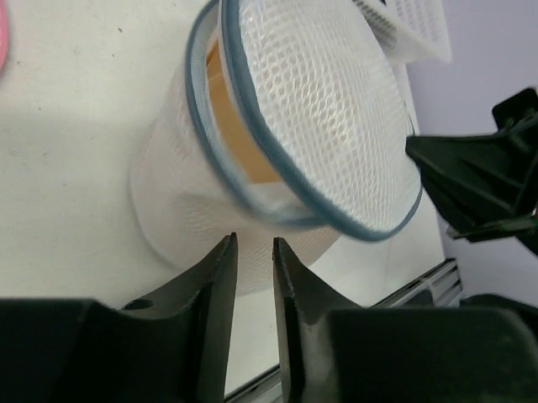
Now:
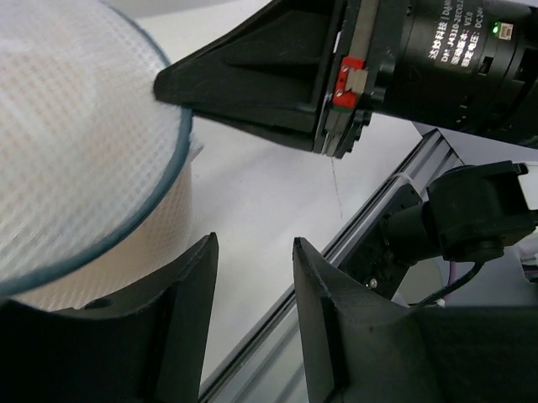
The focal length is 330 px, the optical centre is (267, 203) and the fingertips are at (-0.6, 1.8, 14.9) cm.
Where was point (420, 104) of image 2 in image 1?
out of view
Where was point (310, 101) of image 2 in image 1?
[513, 205]
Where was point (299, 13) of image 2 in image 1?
[497, 148]
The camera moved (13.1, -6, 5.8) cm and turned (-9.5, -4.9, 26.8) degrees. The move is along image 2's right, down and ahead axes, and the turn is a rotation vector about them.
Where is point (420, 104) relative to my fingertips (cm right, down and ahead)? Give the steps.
Same point in image 1: out of view, so can't triangulate
Depth by eye ≈ 14.4 cm
Right of the camera = (x - centre x) · depth / focal length = (420 - 267) · 14.4 / 330 = 6.7 cm
Down from the camera = (y - centre y) · depth / focal length = (104 - 203) · 14.4 / 330 = -4.3 cm
From the fingertips = (right, down, depth) - fingertips = (6.7, -4.3, 14.4) - (-0.6, 1.8, 14.9) = (7.3, -6.1, -0.5) cm
Between the fingers? no
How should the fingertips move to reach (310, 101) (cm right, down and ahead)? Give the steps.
Same point in image 1: (513, 205)
Lens distortion: small
With the camera's turn undone = (513, 205) rotated by (9.5, 4.9, -26.8) degrees = (529, 18)
Parallax in x = 529 - 310 = 219 px
Pixels from centre = 529 - 267 = 262 px
Depth = (focal length · move right - pixels from centre · move ahead) / parallax = (330 · 13.1 - 262 · 5.8) / 219 = (4323 - 1519.6) / 219 = 2803.4 / 219 = 12.8 cm
Right of the camera = (x - centre x) · depth / focal length = (310 - 267) · 12.8 / 330 = 1.7 cm
Down from the camera = (y - centre y) · depth / focal length = (101 - 203) · 12.8 / 330 = -4.0 cm
From the fingertips = (right, down, depth) - fingertips = (1.7, -4.0, 12.8) - (-0.6, 1.8, 14.9) = (2.3, -5.8, -2.1) cm
Between the fingers? no
